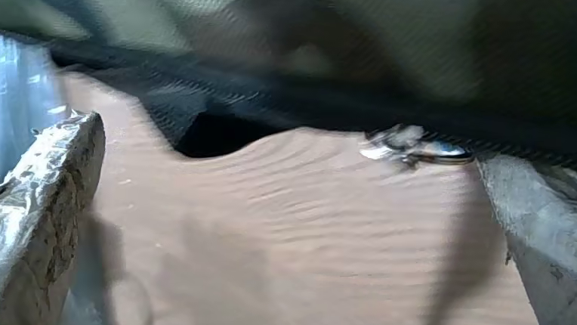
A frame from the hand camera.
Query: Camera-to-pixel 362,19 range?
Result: About 97 millimetres
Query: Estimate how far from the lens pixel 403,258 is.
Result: About 295 millimetres
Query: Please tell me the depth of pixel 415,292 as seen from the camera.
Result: About 296 millimetres
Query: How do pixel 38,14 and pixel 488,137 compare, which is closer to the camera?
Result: Pixel 488,137
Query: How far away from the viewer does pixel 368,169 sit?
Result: About 296 millimetres
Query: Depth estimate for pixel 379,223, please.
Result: About 300 millimetres
